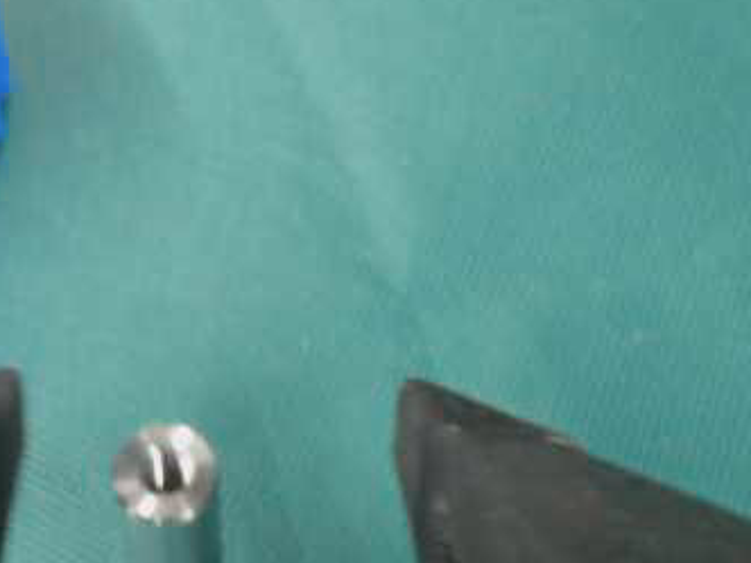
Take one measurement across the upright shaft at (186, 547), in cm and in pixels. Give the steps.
Actual size ≈ 1.1 cm
Endpoints: (128, 550), (221, 546)
Size in the image = sqrt((221 - 128)^2 + (550 - 546)^2) = 93 px
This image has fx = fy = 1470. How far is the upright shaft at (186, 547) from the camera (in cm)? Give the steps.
Depth = focal length * actual size / size in the image = 1470 * 1.1 / 93 = 17.4 cm
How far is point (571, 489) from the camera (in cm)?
11.7
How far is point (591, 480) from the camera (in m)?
0.119
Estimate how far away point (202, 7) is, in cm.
26.0
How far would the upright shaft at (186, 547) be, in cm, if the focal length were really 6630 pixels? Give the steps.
Depth = focal length * actual size / size in the image = 6630 * 1.1 / 93 = 78.4 cm
